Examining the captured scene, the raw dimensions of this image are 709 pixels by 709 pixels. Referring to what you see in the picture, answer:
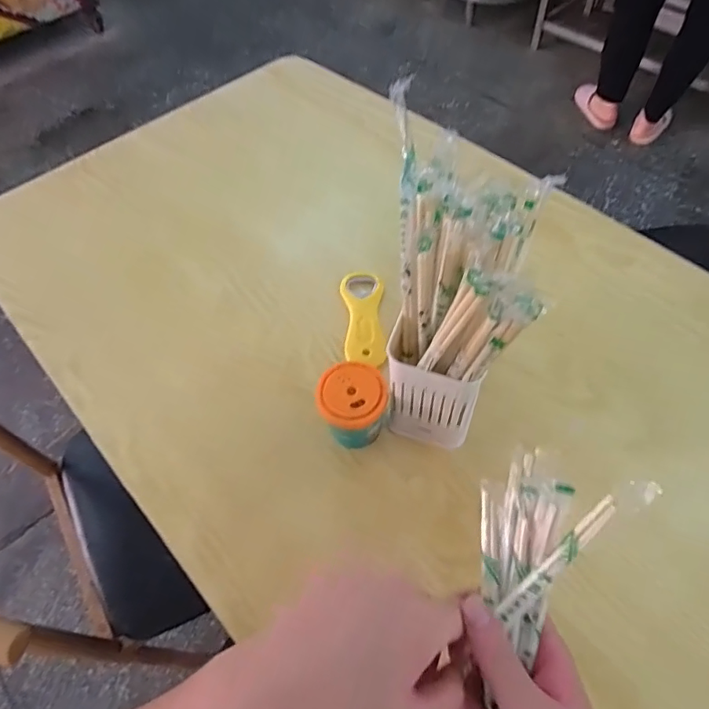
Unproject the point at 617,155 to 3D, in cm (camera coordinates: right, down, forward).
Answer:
(89.5, -67.6, 171.1)

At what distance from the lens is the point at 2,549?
116.1cm

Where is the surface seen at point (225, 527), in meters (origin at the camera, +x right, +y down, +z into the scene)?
(-0.109, 0.147, 0.440)

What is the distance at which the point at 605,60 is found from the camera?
1.671 meters

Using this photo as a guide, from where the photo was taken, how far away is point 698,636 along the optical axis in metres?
0.383

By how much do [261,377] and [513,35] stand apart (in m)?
2.258

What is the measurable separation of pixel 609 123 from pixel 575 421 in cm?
171.8

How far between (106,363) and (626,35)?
5.993ft

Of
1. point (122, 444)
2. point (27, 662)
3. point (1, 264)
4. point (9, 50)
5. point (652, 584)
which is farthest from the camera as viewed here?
point (9, 50)

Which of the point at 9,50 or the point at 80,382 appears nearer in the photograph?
the point at 80,382

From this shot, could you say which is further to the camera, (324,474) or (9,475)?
(9,475)

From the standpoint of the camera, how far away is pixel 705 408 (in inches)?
18.19

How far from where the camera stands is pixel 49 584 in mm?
1116

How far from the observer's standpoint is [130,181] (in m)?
0.652

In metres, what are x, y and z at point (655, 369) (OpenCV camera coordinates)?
(0.295, 0.015, 0.495)

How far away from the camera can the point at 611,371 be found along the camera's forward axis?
498 mm

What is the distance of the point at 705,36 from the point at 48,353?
1.886m

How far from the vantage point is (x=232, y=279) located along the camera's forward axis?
1.904 feet

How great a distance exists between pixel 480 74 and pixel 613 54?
0.493m

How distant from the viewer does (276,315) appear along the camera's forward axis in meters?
0.558

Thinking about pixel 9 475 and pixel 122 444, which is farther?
pixel 9 475

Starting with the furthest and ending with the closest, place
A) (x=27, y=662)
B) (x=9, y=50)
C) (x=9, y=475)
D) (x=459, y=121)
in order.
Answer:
(x=9, y=50), (x=459, y=121), (x=9, y=475), (x=27, y=662)

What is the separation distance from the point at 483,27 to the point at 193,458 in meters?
2.377
